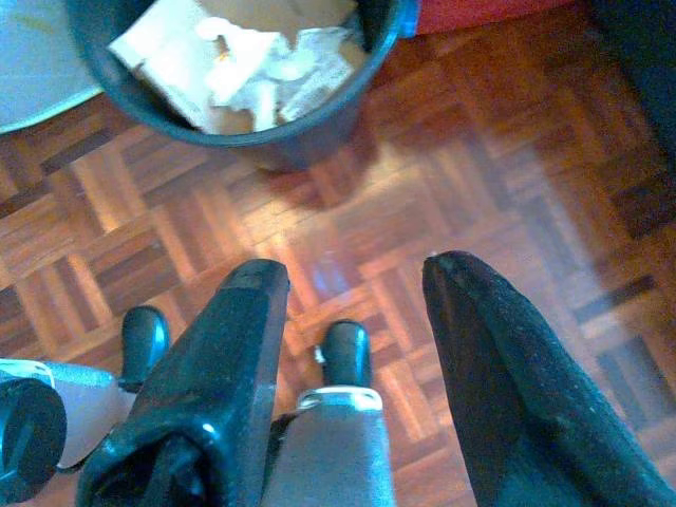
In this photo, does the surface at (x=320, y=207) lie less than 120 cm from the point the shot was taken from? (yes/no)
Yes.
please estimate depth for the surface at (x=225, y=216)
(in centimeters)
65.5 cm.
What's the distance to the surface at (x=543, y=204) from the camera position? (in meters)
0.633 m.
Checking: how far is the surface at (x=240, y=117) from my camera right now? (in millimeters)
488 mm.
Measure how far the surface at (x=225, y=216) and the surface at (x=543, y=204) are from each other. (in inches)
19.0 in.
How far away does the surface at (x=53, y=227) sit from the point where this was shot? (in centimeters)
65.9 cm.
